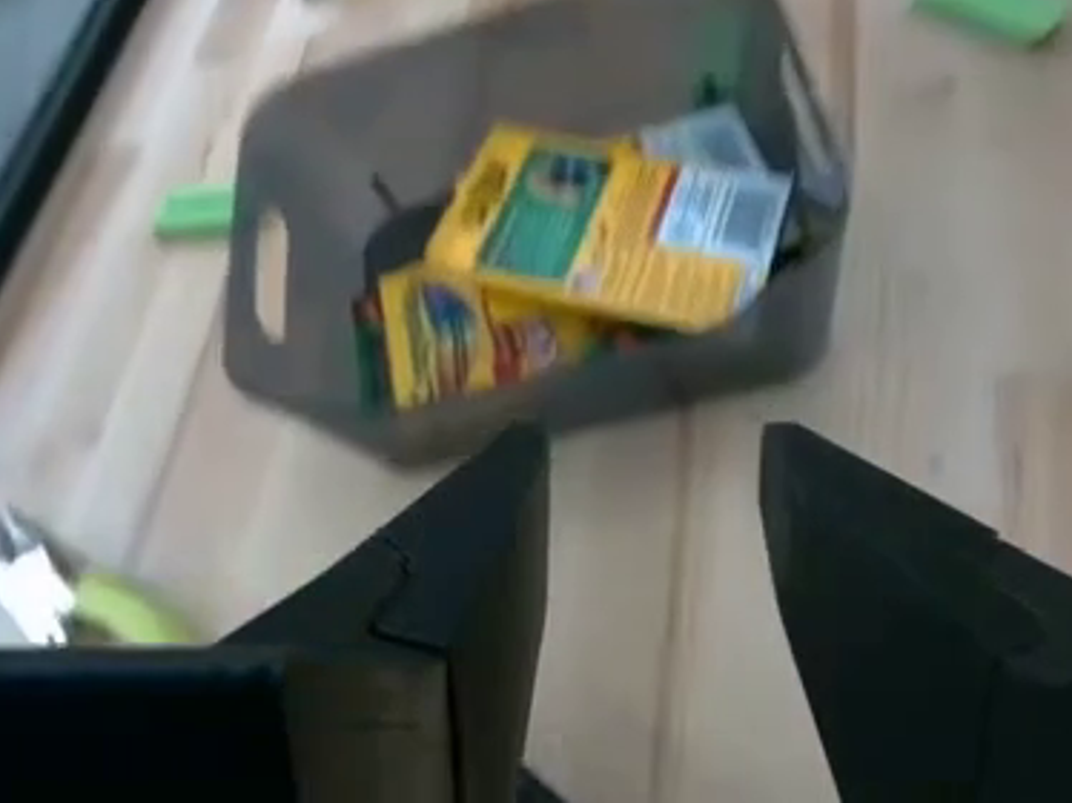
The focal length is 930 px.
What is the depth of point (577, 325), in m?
0.333
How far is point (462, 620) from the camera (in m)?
0.063
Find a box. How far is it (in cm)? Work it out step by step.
Pixel: (577, 67)
Edges: (479, 22), (576, 427)
Apparent size = √((576 - 479)² + (427 - 22)²) = 416 px
Real size ≈ 15.1 cm
Depth = focal length × real size / apparent size = 930 × 15.1 / 416 = 33.8 cm
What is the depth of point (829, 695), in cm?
8.5
